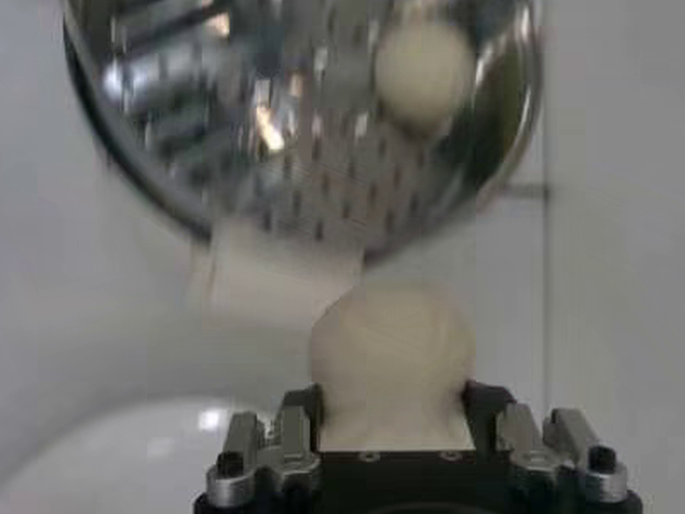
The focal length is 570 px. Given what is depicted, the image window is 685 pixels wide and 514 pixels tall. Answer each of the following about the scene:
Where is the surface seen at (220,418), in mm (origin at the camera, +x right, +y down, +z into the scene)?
(-98, 131, 458)

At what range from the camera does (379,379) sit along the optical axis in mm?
226

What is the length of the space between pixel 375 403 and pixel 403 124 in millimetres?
242

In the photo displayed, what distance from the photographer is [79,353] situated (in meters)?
0.451

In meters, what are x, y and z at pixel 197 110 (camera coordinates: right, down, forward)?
(-0.090, -0.091, 0.360)

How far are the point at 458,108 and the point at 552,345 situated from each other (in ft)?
1.053

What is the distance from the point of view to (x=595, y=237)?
1.905 feet

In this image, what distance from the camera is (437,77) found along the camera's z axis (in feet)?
1.300

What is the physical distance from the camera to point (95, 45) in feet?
1.121

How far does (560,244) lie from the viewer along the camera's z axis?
618 millimetres

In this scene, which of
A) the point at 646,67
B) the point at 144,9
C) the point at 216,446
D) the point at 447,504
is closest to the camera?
the point at 447,504

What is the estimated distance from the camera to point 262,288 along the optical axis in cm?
30.8

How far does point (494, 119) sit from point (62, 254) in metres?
0.348

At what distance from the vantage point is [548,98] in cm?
67.0

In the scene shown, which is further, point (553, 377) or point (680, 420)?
point (553, 377)

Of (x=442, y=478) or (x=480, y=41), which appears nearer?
(x=442, y=478)

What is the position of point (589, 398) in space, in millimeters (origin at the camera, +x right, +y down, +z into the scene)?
(251, 143, 555)

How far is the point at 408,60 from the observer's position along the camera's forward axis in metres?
0.397

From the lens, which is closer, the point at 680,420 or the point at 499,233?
the point at 680,420

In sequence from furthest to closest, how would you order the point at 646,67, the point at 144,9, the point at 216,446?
1. the point at 646,67
2. the point at 216,446
3. the point at 144,9

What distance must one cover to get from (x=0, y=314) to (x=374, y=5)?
0.362 metres

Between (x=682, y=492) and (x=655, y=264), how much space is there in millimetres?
200

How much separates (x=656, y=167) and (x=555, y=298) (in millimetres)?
173
